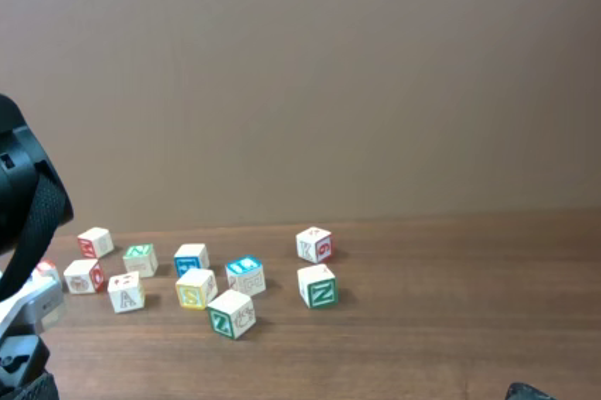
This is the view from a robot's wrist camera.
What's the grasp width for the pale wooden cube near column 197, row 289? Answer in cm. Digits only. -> 4.1
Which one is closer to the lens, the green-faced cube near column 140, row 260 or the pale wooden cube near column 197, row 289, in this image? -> pale wooden cube
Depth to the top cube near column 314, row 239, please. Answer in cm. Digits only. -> 52.2
